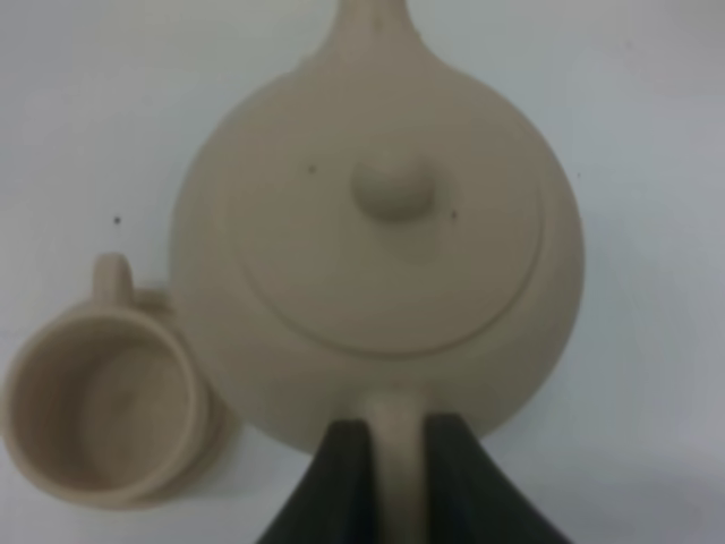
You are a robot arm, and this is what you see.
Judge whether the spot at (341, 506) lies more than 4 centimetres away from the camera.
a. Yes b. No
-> a
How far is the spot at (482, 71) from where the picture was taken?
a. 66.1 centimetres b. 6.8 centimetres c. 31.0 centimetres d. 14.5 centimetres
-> c
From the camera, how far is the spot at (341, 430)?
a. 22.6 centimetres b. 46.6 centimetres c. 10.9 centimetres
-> c
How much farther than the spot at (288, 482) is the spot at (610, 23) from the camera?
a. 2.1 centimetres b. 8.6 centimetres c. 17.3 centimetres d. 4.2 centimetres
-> b
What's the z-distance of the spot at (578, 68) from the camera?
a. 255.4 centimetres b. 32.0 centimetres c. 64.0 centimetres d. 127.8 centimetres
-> b
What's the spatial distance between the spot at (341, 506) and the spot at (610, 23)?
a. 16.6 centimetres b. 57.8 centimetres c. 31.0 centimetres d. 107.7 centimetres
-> c
